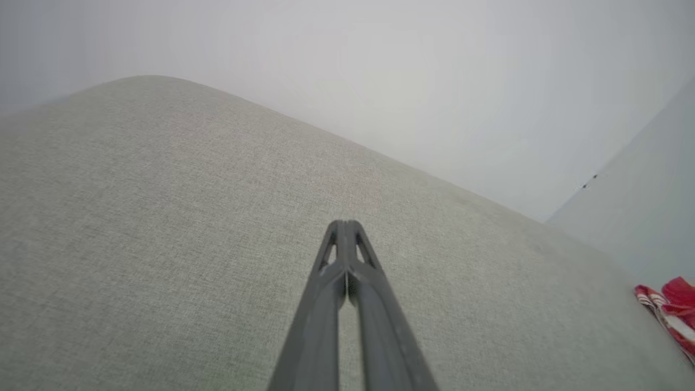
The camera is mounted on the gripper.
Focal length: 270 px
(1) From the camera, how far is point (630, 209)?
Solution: It's roughly 77.1 cm from the lens.
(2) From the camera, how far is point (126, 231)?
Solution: It's roughly 19.5 cm from the lens.
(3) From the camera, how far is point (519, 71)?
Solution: It's roughly 58.5 cm from the lens.
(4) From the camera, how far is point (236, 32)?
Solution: It's roughly 56.4 cm from the lens.
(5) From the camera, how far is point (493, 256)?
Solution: It's roughly 33.8 cm from the lens.
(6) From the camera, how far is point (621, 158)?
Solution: It's roughly 69.3 cm from the lens.
